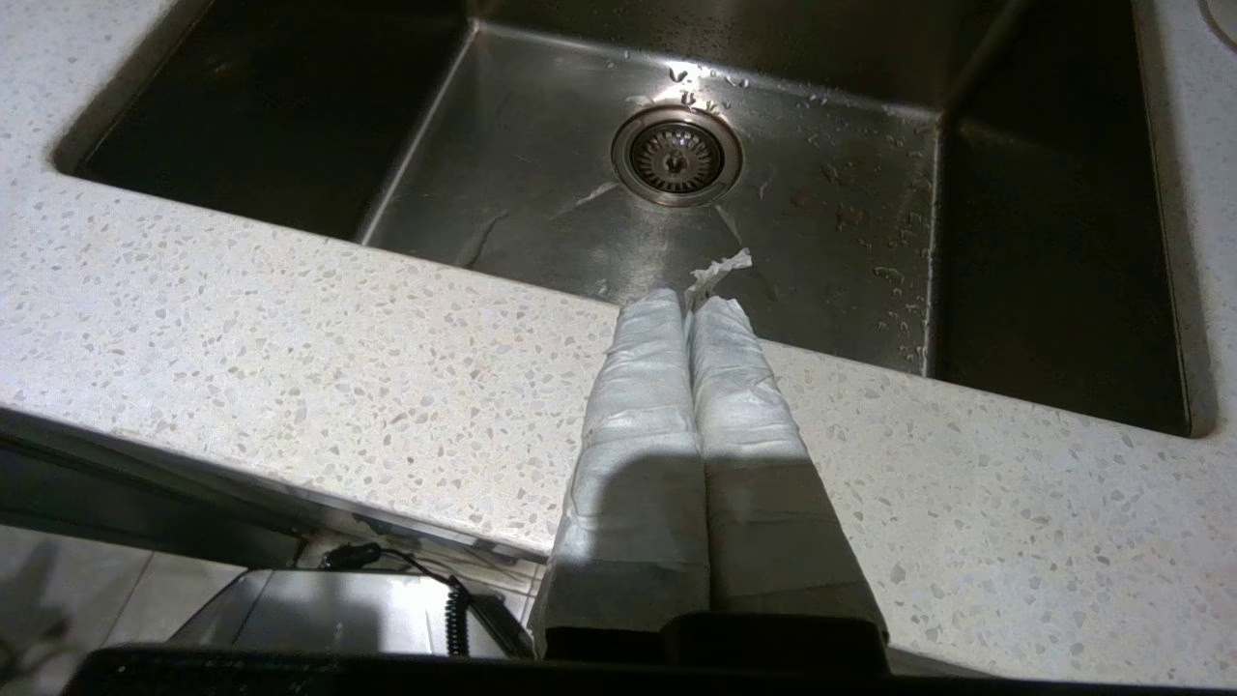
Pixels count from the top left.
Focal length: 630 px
How wide does the round drain strainer at pixel (676, 146) measure? 118 mm.
